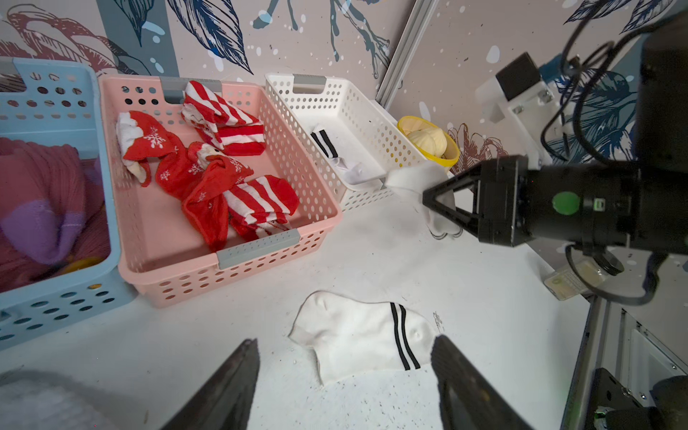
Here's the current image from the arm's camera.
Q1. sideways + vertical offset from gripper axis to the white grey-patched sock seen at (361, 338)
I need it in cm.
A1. It's 2.4 cm to the right and 17.7 cm down in the gripper's frame.

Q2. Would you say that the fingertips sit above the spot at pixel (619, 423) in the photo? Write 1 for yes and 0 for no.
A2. 1.

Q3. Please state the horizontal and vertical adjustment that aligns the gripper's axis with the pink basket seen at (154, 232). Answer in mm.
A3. The alignment correction needed for the pink basket seen at (154, 232) in the gripper frame is 224 mm to the left and 64 mm down.

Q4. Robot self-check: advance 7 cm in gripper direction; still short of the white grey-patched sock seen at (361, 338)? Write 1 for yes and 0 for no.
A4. 1

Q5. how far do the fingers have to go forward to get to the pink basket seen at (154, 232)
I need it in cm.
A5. Approximately 18.3 cm.

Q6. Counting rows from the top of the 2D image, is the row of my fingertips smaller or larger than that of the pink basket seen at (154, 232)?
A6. The row number is larger for the fingertips.

